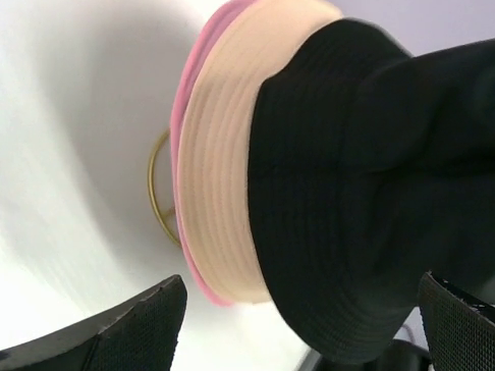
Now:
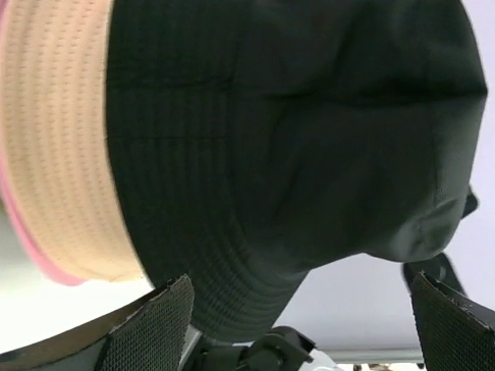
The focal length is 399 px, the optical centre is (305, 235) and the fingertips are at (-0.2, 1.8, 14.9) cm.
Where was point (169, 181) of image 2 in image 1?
[294, 241]
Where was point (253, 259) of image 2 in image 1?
[360, 300]
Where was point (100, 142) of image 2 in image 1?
[244, 209]
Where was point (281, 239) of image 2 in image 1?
[383, 285]
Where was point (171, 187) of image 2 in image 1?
[296, 245]
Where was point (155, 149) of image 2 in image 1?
[282, 221]
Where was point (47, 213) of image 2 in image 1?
[209, 257]
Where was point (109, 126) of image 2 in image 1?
[250, 202]
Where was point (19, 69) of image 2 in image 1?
[191, 162]
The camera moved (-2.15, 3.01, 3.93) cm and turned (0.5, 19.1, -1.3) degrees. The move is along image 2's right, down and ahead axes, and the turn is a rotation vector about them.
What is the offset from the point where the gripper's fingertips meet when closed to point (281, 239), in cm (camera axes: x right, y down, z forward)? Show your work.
In image 1: (383, 285)
Lens distortion: small
With the camera's turn undone = (383, 285) rotated by (-0.5, -19.1, 1.3) degrees = (247, 288)
Disparity in y = 288 - 239 = 49 px
Pixels from centre = 288 - 235 = 53 px
Depth = (focal length × move down - pixels from centre × move ahead) / disparity = (399 × 3.01 - 53 × 3.93) / 49 = (1200.99 - 208.29) / 49 = 992.7 / 49 = 20.3 cm
Right of the camera = (x - centre x) × depth / focal length = (281 - 305) × 20.3 / 399 = -1.2 cm
Down from the camera = (y - centre y) × depth / focal length = (239 - 235) × 20.3 / 399 = 0.2 cm
Offset = (right, down, depth) - fingertips = (-1.2, 0.2, 20.3) - (-0.2, 1.8, 14.9) = (-1.0, -1.6, 5.4) cm
Between the fingers? no
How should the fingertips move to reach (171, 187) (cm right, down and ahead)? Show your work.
In image 1: (296, 245)
Lens distortion: small
With the camera's turn undone = (296, 245) rotated by (-0.5, -19.1, 1.3) degrees = (156, 247)
Disparity in y = 247 - 187 = 60 px
Pixels from centre = 247 - 235 = 12 px
Depth = (focal length × move down - pixels from centre × move ahead) / disparity = (399 × 3.01 - 12 × 3.93) / 60 = (1200.99 - 47.16) / 60 = 1153.83 / 60 = 19.2 cm
Right of the camera = (x - centre x) × depth / focal length = (171 - 305) × 19.2 / 399 = -6.4 cm
Down from the camera = (y - centre y) × depth / focal length = (187 - 235) × 19.2 / 399 = -2.3 cm
Offset = (right, down, depth) - fingertips = (-6.4, -2.3, 19.2) - (-0.2, 1.8, 14.9) = (-6.2, -4.1, 4.3) cm
Between the fingers? no
